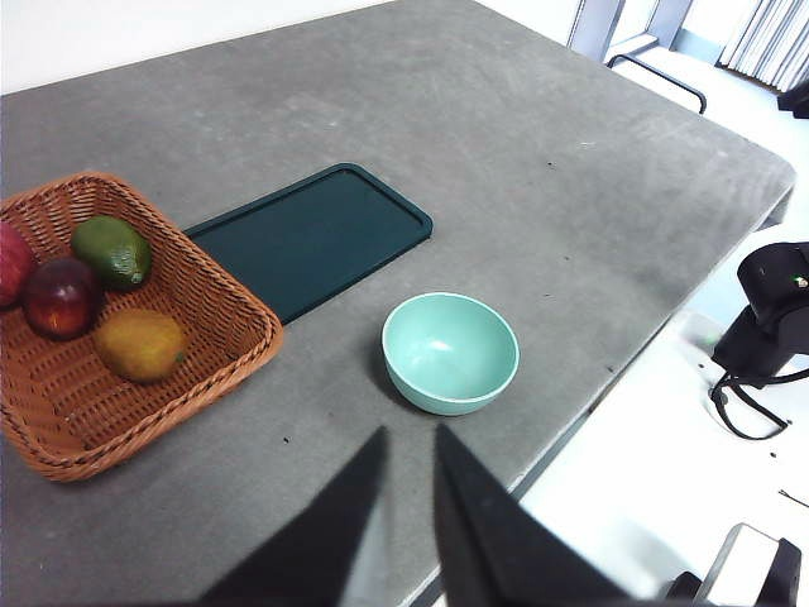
How wide should I open the fingers to get around the golden fruit at column 139, row 345 (cm)? 6.6
For a 10 cm opening, is the green fruit at column 113, row 251 narrow enough? Yes
I need the length of the green fruit at column 113, row 251. Report lengths in cm. 7.5
Along the viewing direction, how far away is the plate at column 309, row 237 (cm)? 63.3
quick check: the mint-green bowl at column 449, row 350 or the basket at column 75, row 417 closer to cam? basket
